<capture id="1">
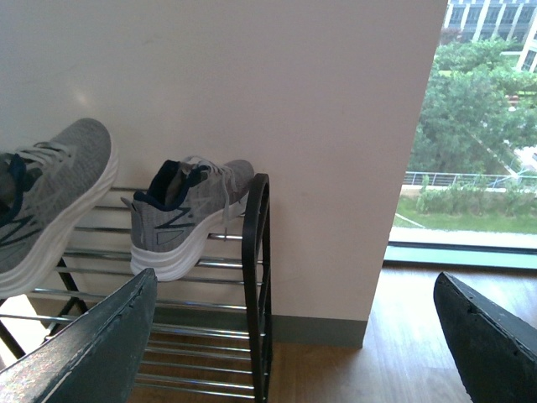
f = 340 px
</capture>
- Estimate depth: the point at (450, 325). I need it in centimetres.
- 9.0cm
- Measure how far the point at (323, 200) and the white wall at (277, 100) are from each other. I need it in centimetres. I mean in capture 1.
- 19.8cm
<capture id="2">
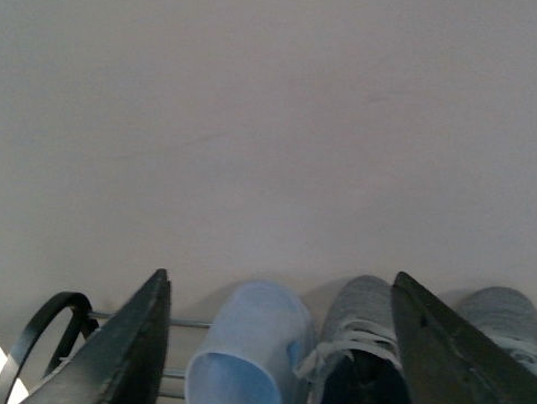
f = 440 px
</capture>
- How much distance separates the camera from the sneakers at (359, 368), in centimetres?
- 34.2cm
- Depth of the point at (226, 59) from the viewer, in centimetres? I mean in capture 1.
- 50.0cm
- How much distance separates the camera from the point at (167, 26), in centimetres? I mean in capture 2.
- 32.2cm
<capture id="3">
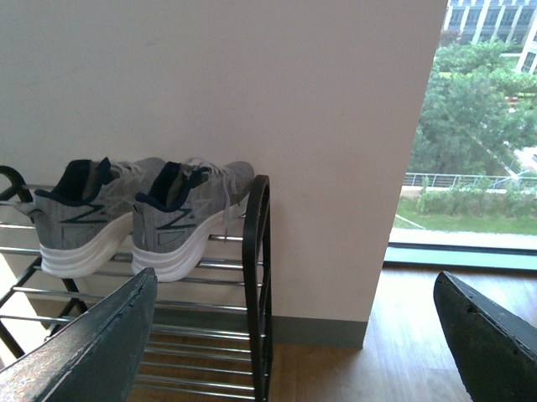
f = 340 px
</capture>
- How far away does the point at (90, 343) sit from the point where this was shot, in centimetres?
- 6.8cm
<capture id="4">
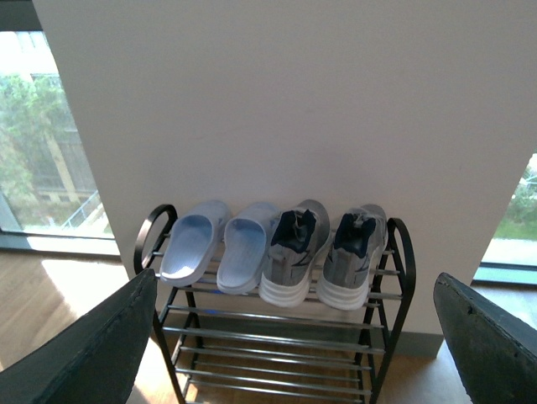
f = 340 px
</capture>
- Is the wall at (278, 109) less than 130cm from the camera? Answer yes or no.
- Yes
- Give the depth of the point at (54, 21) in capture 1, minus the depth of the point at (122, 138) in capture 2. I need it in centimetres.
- 11.0cm
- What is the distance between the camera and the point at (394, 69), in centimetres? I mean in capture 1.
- 48.9cm
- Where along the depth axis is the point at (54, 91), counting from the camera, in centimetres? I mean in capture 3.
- 55.4cm
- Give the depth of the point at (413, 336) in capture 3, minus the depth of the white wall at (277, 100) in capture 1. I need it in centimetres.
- 43.0cm
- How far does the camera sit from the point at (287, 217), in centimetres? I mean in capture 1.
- 63.8cm
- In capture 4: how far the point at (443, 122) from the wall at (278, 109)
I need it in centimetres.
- 26.7cm
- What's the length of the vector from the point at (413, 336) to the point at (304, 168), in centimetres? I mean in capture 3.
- 68.1cm
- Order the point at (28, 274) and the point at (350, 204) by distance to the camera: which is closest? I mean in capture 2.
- The point at (350, 204)
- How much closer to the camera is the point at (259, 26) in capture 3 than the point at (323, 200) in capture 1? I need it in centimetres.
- 14.2cm
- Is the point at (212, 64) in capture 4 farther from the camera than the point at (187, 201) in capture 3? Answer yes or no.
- Yes
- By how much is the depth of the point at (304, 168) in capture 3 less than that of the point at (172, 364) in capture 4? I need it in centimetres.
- 20.7cm
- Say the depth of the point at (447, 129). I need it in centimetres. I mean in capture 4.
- 53.8cm
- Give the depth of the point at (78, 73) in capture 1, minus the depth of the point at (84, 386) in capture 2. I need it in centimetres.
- 47.1cm
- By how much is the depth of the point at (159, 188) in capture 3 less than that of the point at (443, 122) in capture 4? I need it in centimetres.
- 10.6cm
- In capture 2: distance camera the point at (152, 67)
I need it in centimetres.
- 34.3cm
